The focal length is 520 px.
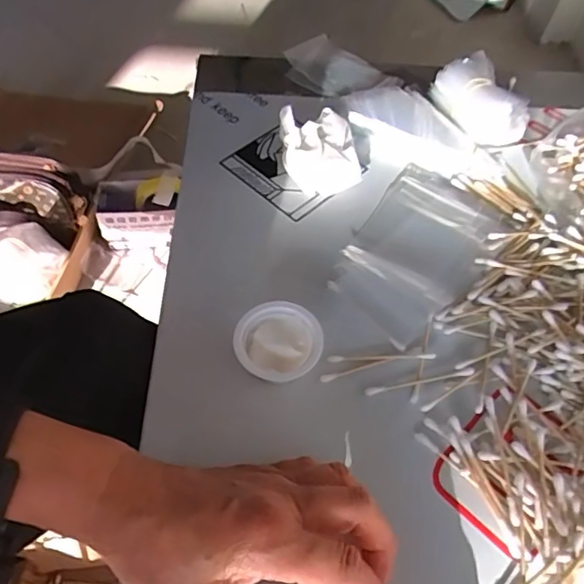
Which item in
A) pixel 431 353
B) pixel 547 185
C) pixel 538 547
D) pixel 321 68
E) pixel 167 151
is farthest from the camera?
pixel 167 151

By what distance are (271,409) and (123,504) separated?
12.0 centimetres

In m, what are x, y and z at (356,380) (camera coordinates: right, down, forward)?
(0.042, 0.058, 0.342)

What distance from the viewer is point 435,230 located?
16.06 inches

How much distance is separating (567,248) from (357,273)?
0.520 feet

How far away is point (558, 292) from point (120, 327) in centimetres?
31.5

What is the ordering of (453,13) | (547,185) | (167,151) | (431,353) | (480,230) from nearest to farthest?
(431,353) < (480,230) < (547,185) < (167,151) < (453,13)

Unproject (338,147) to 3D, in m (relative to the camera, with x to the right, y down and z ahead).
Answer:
(0.039, -0.121, 0.439)

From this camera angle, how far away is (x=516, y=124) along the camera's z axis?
443 millimetres

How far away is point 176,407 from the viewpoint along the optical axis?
1.105 ft

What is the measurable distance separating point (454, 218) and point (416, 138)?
91mm

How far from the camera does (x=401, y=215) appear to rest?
0.417 meters

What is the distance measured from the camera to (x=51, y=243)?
0.827 metres

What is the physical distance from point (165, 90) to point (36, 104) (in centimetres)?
28.7

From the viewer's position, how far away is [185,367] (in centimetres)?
34.9

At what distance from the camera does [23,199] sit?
83.8 cm

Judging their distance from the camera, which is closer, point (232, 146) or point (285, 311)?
point (285, 311)

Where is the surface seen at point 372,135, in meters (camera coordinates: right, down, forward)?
(0.073, -0.141, 0.472)

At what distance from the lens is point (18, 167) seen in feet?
2.716

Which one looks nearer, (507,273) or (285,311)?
(285,311)

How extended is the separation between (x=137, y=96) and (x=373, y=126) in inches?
35.03

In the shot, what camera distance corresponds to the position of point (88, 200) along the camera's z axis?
2.854 ft

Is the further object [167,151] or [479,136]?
[167,151]
